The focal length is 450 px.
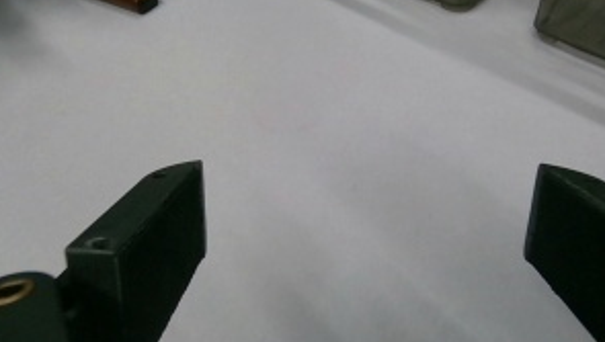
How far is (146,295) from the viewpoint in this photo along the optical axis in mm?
72

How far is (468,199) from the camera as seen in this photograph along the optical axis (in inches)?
5.90

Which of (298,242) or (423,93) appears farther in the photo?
(423,93)

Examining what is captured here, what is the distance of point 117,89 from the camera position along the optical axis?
0.747 feet

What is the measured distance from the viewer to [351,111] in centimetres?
18.7

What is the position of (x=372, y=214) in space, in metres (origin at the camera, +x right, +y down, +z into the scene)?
(0.024, 0.015, 0.154)

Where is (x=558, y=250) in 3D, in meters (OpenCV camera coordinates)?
(0.050, 0.016, 0.086)

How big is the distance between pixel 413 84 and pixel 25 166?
0.175 metres

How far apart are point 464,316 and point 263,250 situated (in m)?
0.066

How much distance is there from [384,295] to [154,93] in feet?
0.491

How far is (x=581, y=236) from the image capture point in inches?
3.11

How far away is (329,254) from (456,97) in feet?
0.286

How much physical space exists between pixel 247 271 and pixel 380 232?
4.6 cm

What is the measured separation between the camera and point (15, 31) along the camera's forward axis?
0.288 metres

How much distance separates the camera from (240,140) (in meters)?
0.188

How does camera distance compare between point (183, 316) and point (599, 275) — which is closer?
point (599, 275)

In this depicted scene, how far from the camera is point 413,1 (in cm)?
23.2

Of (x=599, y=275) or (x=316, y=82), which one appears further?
(x=316, y=82)

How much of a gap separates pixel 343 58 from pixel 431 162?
0.247 feet

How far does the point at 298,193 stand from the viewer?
165 mm

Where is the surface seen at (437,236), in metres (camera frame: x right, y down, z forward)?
(0.044, 0.021, 0.143)

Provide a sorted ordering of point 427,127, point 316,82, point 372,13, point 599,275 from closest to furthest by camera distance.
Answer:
point 599,275
point 427,127
point 316,82
point 372,13

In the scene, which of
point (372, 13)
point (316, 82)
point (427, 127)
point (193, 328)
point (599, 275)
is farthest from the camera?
point (372, 13)
